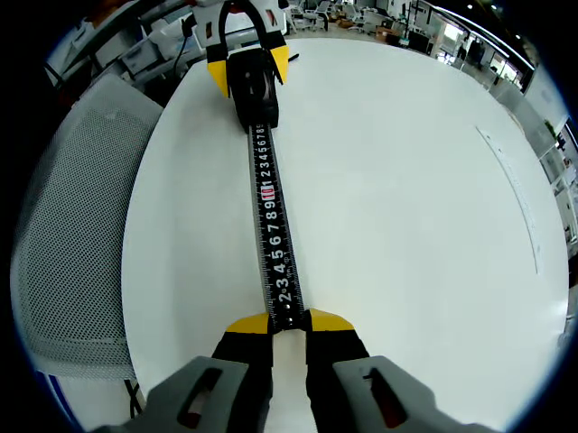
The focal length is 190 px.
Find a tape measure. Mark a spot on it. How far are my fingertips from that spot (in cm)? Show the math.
Where the fingertips would meet: at (297, 310), depth ≈ 12.5 cm
Tape measure: at (280, 279), depth ≈ 12.2 cm
Ahead = object depth − fingertip depth = 12.2 − 12.5 = -0.3 cm
Right of the fingertips ≈ -1.2 cm
Down from the fingertips ≈ -2.5 cm
Total distance = √(ahead² + right² + down²) = √((-0.3)² + (-1.2)² + (-2.5)²) = 2.8 cm
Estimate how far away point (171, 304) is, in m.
0.132
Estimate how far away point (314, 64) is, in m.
0.265
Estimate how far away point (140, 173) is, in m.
0.193
